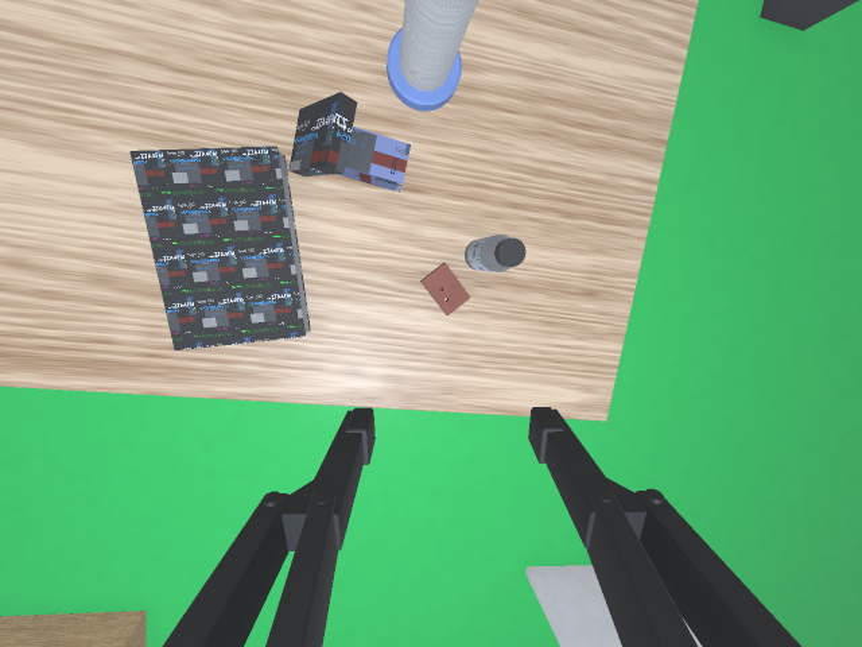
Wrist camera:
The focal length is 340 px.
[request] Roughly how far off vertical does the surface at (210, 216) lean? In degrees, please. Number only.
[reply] 90
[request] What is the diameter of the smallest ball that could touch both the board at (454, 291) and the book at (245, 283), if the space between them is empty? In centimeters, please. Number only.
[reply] 15
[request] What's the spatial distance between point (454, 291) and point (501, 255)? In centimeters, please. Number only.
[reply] 12
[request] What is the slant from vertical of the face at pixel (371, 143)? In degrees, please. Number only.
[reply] 90
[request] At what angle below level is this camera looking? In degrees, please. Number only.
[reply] 77
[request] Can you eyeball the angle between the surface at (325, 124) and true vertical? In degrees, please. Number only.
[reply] 35
